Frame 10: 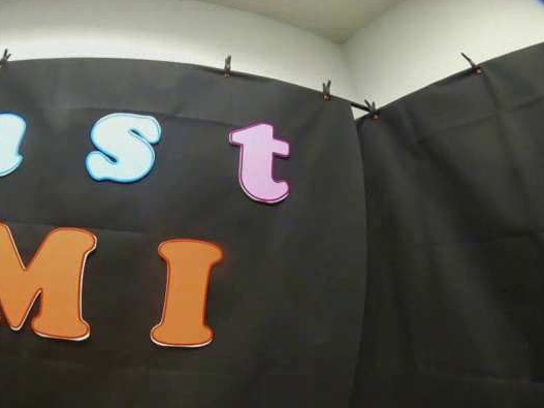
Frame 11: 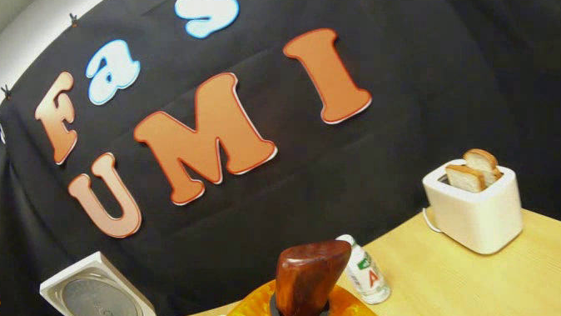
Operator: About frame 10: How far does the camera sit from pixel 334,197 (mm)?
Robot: 1045mm
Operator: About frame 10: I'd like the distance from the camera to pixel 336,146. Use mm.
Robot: 1133mm
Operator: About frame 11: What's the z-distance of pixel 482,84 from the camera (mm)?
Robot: 675mm
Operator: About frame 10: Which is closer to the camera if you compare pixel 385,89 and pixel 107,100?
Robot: pixel 107,100
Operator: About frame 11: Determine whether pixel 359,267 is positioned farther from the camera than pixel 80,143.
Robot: no
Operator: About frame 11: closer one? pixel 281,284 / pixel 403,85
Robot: pixel 281,284
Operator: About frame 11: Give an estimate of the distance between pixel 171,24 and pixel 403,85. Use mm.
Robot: 751mm
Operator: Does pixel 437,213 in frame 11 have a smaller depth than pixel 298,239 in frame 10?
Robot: yes
